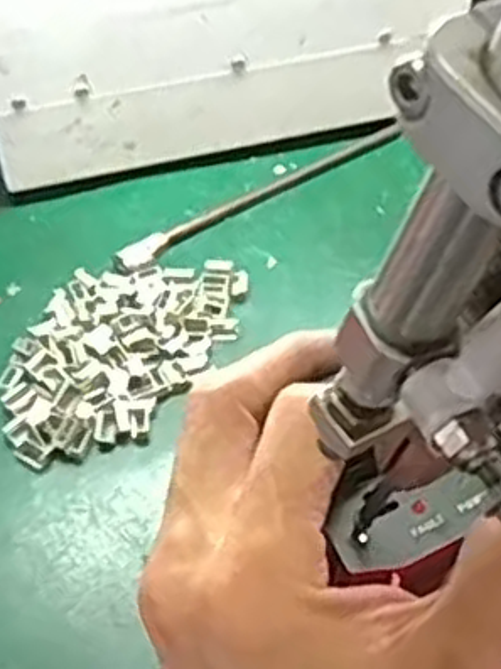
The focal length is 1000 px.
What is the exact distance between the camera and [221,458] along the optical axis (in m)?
0.247

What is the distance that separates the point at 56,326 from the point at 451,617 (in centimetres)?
40.1

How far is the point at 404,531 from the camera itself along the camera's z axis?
0.249 meters

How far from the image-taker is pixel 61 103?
2.058 ft

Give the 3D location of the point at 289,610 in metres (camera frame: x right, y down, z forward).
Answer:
(0.008, 0.060, 0.215)

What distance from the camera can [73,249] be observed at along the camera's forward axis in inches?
25.53

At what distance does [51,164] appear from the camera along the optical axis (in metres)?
0.653

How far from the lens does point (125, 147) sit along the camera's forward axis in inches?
26.19

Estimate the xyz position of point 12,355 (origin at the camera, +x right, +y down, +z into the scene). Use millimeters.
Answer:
(-136, 13, 577)

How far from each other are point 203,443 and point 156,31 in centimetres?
41.4

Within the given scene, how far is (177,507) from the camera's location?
0.795 feet

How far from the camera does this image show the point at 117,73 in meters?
0.623

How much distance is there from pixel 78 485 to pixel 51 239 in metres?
0.195

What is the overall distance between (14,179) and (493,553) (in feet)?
1.605

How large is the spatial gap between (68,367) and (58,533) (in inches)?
3.92

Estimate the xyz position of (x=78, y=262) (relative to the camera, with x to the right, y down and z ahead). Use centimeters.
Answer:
(-10.9, -4.5, 64.0)

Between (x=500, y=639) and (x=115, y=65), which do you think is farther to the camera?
(x=115, y=65)

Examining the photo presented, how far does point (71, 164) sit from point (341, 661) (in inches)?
19.51

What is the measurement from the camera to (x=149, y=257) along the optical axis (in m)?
0.622
